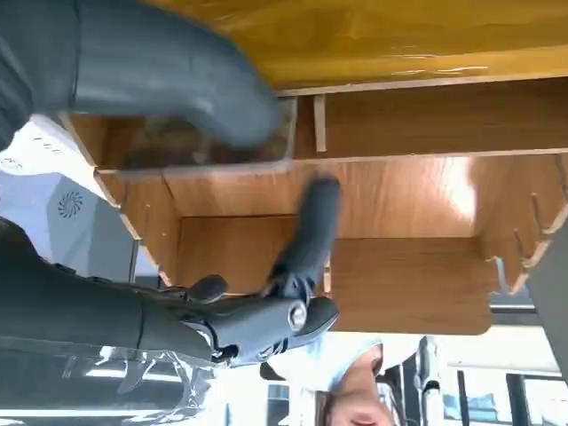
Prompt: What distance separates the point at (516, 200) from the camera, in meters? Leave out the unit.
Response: 0.202

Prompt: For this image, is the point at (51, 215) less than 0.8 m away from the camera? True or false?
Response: False.

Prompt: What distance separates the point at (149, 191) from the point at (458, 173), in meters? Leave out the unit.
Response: 0.170

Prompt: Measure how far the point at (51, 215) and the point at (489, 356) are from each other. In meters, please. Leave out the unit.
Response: 2.563

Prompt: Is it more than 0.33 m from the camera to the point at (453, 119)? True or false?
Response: False.

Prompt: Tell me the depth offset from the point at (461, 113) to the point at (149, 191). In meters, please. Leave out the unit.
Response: 0.059

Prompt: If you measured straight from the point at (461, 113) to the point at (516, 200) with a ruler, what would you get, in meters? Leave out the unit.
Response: 0.077

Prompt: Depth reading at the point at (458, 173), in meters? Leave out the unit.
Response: 0.215

